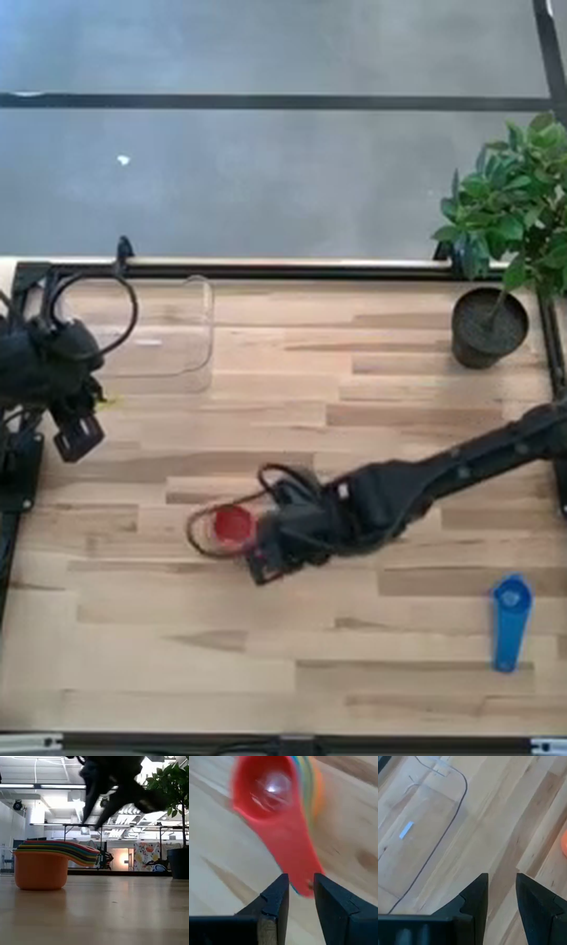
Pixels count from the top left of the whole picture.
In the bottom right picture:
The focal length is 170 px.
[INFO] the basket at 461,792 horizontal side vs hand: Left
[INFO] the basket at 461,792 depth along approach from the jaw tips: 30 cm
